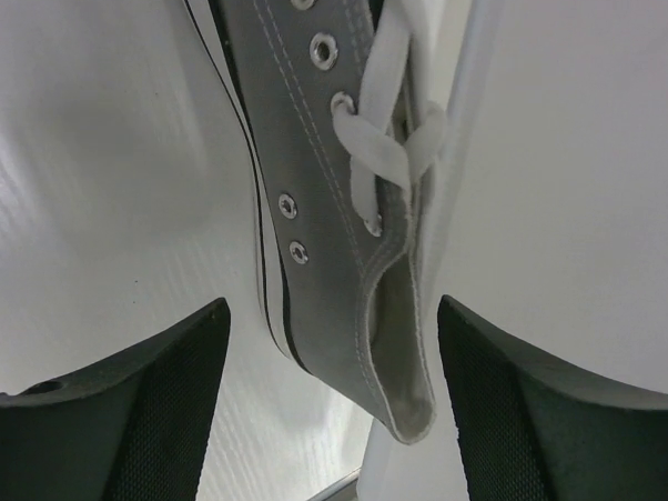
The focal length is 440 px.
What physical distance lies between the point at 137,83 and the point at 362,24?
0.281ft

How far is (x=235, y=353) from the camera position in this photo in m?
0.211

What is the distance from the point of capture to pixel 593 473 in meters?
0.060

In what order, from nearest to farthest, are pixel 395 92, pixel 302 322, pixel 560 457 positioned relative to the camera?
pixel 560 457
pixel 395 92
pixel 302 322

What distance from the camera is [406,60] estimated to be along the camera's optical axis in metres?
0.118

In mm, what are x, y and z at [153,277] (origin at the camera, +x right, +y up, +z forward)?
(-74, -11, 177)

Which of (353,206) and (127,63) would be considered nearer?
(353,206)

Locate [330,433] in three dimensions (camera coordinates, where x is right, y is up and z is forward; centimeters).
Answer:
(-0.2, -11.3, 26.6)

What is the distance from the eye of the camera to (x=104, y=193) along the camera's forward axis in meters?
0.158

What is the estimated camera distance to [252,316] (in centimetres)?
20.8

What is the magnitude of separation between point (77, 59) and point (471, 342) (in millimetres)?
149

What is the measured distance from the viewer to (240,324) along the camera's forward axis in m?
0.206

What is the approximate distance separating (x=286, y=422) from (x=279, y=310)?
80 mm

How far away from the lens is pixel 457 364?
0.407 feet

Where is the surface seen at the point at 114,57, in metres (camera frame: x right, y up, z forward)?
(-0.074, 0.065, 0.145)

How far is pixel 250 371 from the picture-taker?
219 millimetres

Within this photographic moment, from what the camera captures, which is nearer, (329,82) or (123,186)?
(329,82)

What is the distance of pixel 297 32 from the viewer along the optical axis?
0.118 m

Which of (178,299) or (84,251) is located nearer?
(84,251)

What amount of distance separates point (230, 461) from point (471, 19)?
0.258 metres

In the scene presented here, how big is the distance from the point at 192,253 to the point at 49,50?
0.279 feet

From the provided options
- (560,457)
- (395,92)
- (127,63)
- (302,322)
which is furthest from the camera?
(302,322)

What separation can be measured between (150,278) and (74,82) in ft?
0.248
